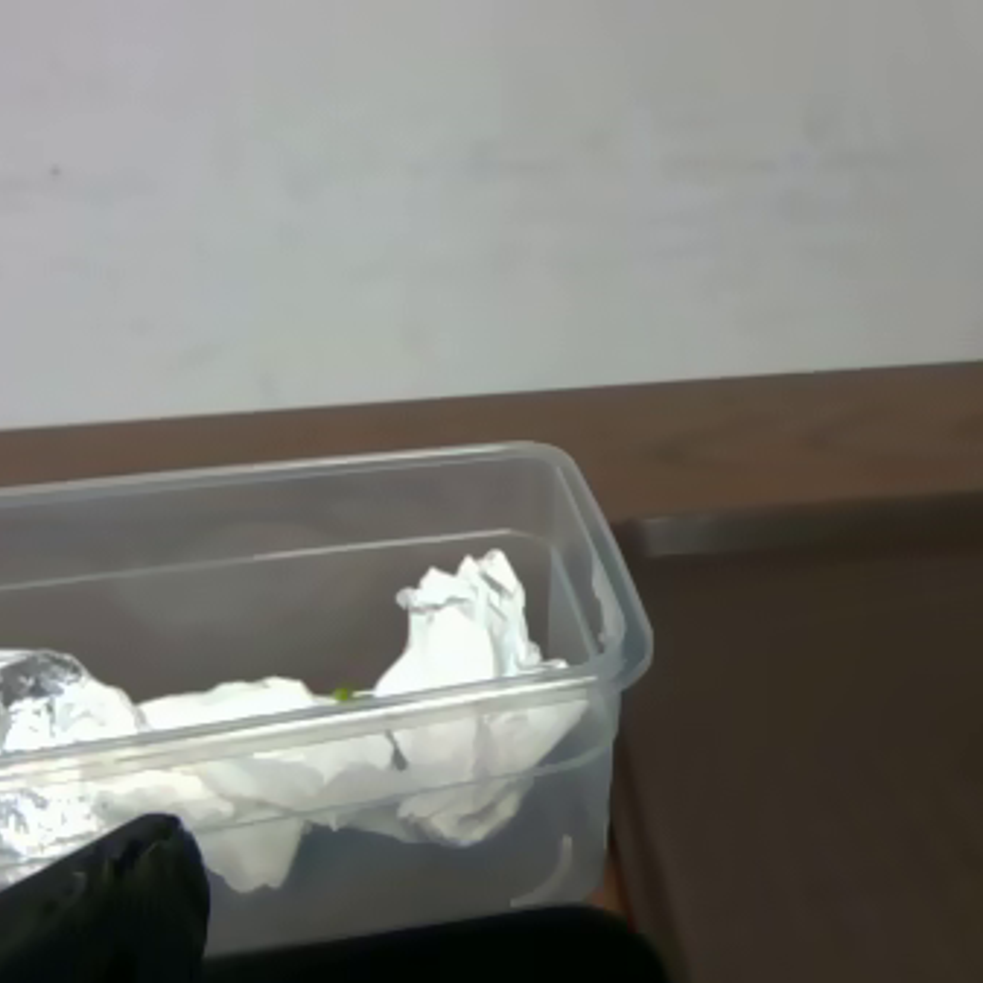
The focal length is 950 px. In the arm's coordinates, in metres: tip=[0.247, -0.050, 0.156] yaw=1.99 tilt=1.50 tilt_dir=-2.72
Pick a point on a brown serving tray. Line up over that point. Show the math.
Brown serving tray: at (966, 672)
Where the gripper would land: below the picture
Offset right in the picture ≈ 0.144 m
Offset up in the picture ≈ 0.239 m
Picture right, in the arm's axes = (cos(yaw), sin(yaw)) = (cos(1.99), sin(1.99)) = (-0.407, 0.913)
Picture up, in the arm's axes = (-sin(yaw), cos(yaw)) = (-0.913, -0.407)
Move = offset right · picture right + offset up · picture up = 0.144 · (-0.407, 0.913) + 0.239 · (-0.913, -0.407) = (-0.277, 0.034) m
Target = tip + move = (0.247, -0.050) + (-0.277, 0.034) = (-0.030, -0.016) m
Distance to move = √((-0.277)² + 0.034²) = 0.279 m
Lined up already (within 0.02 m)? 0.279 ≥ 0.02, so no
